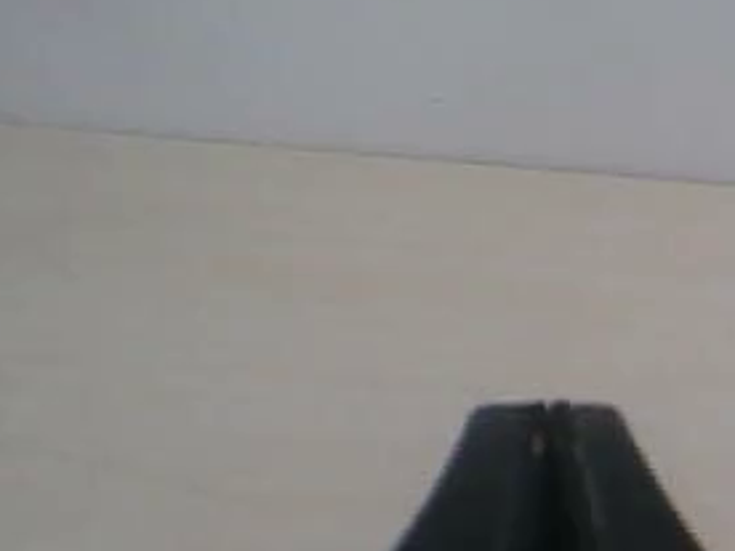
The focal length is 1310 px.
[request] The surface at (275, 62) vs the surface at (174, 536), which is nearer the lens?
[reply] the surface at (174, 536)
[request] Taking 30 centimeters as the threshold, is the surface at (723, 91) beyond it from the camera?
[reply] yep
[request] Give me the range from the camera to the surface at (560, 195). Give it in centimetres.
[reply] 67.5 centimeters
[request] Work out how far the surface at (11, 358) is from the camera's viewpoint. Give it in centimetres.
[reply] 53.8 centimeters
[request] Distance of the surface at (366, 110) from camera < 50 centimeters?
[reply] nope
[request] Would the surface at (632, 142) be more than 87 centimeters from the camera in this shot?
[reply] nope
